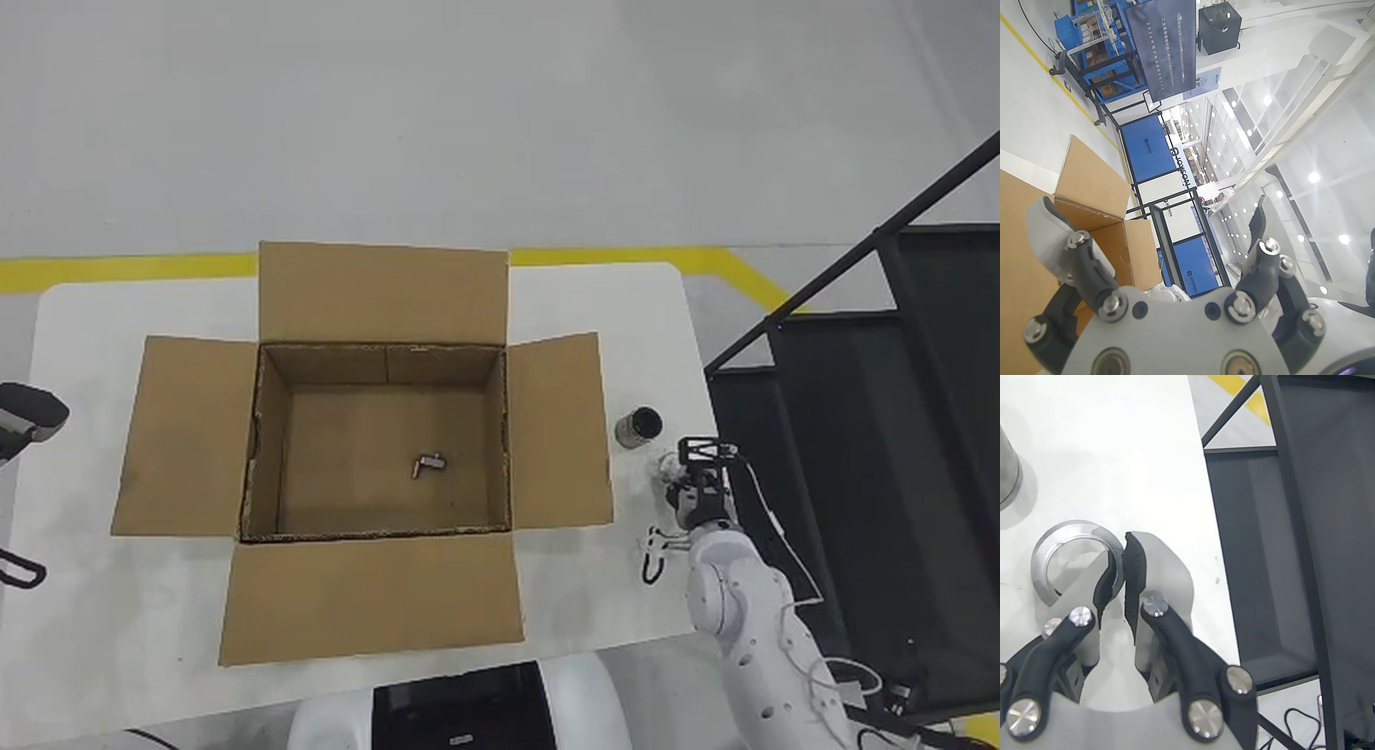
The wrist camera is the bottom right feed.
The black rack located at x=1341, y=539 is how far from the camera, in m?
It's about 0.507 meters away.
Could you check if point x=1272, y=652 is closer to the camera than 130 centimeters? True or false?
True
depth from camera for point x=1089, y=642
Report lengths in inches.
Depth: 3.1 inches.
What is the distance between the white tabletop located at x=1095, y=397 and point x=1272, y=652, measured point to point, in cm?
approx 86.4 centimeters
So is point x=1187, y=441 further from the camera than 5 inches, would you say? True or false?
True
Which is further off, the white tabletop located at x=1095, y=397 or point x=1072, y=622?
The white tabletop located at x=1095, y=397 lies farther out.
